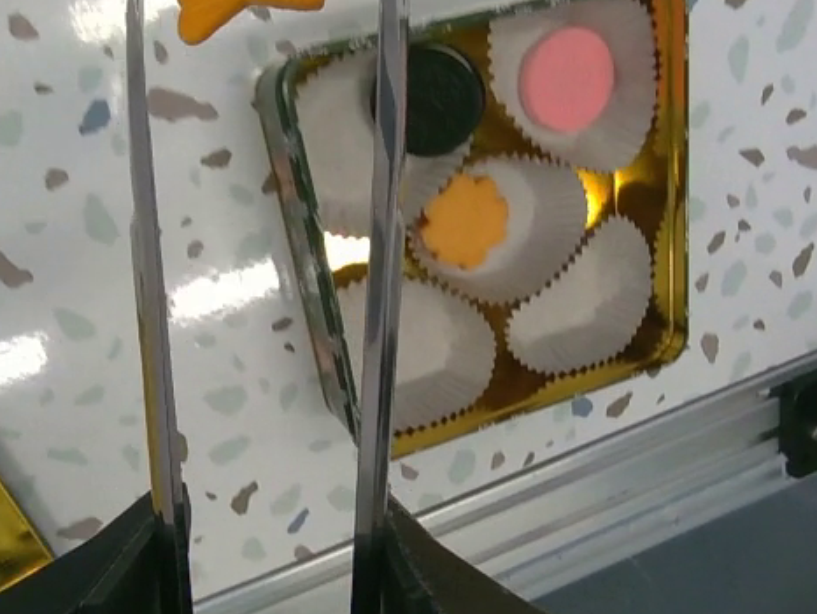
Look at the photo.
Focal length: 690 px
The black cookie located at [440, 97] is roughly 31 millimeters across.
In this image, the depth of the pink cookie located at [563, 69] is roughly 308 millimeters.
